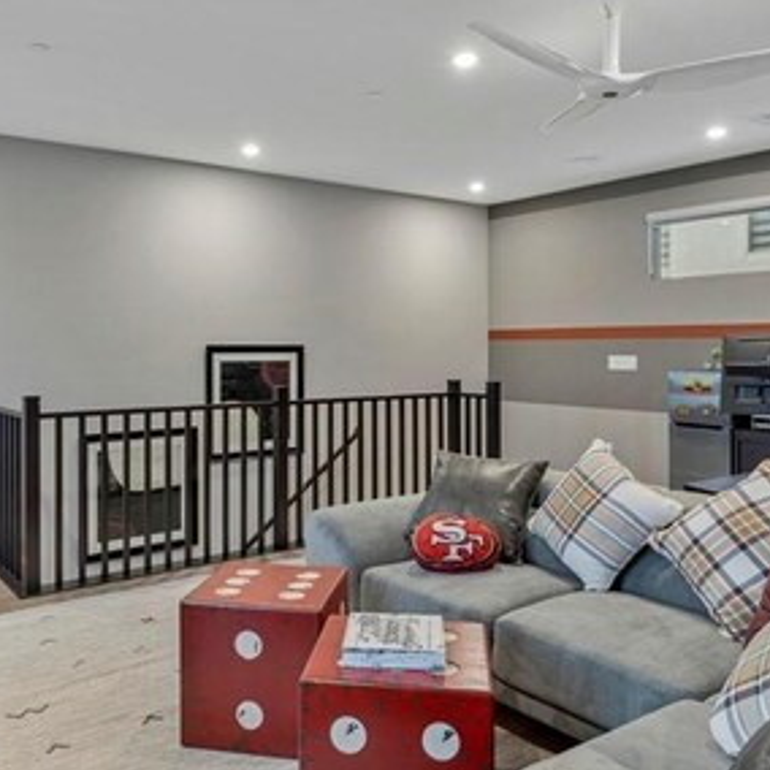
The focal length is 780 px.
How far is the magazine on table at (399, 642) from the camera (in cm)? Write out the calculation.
Edge pixels: (342, 641), (446, 646)
Actual span ~ 27.9 cm
Span in the image = sqrt((446 - 342)**2 + (646 - 641)**2) = 104 px
Distance from the camera = focal length * actual span / span in the image = 780 * 27.9 / 104 = 209.2 cm
